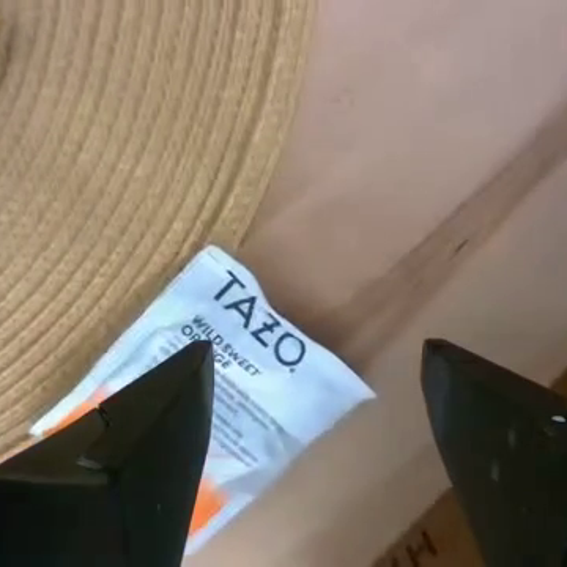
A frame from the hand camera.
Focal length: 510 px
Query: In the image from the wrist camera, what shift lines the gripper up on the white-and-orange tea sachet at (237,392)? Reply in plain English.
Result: Lining up the fingers on the white-and-orange tea sachet at (237,392) means moving them 2.4 cm left and 2.8 cm down.
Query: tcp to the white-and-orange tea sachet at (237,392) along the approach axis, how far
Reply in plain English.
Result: Measured along the approach axis, the fingertips are short of the white-and-orange tea sachet at (237,392) by 3.5 cm.
